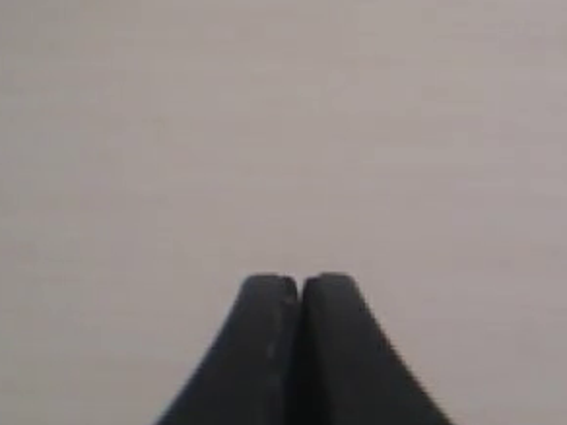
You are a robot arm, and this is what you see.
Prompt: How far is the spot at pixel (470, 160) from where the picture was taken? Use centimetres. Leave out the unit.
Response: 49.4

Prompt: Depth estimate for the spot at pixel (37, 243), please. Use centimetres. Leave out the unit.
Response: 43.4

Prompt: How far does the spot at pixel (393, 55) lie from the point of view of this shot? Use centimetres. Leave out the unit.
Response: 58.5

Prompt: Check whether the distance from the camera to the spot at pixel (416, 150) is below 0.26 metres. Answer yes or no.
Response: no

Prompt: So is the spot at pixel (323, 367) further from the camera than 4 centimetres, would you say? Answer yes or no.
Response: yes

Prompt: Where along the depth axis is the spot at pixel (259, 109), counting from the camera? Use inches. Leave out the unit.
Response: 20.8

